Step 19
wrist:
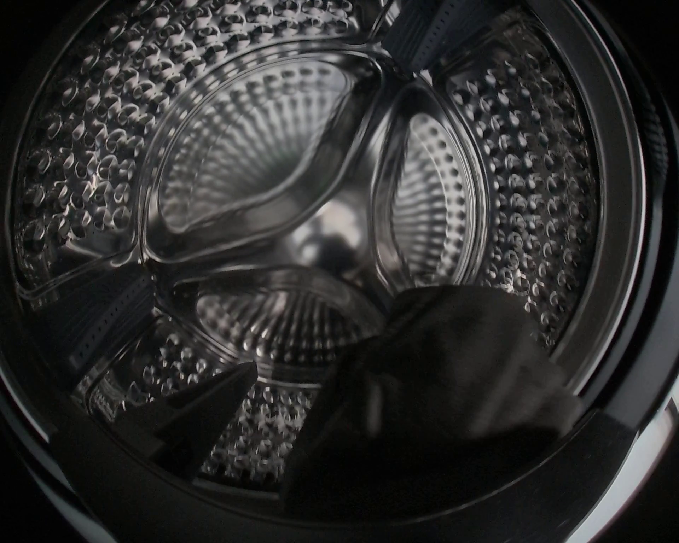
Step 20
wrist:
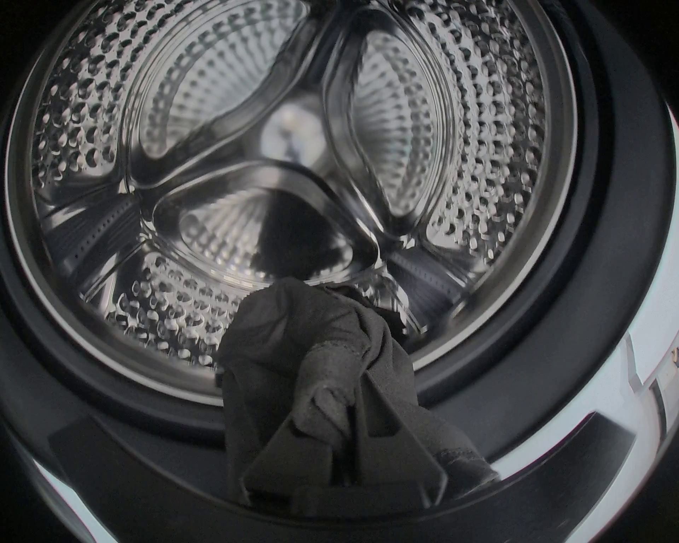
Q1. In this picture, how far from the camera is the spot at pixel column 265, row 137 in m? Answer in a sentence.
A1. The spot at pixel column 265, row 137 sits about 0.170 m away.

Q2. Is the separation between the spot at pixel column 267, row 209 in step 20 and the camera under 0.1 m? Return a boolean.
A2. False

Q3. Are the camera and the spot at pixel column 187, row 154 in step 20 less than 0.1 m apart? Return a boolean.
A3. False

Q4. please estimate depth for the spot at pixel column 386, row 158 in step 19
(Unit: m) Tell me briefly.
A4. Looks like 0.179 m.

